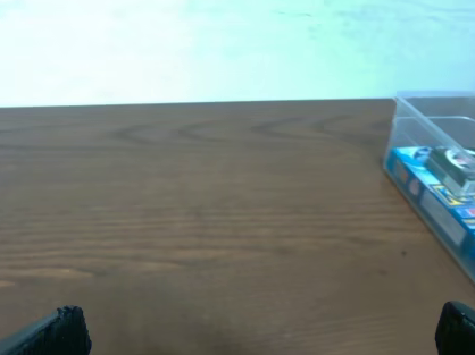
Input: How deep is the blue box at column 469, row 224 relative to the fingertips, in the gripper's pointing direction? Roughly is fine. Say it as you would aloud.
Output: twenty-three centimetres
Input: Do I correct left or right to get aligned with the blue box?
Output: right
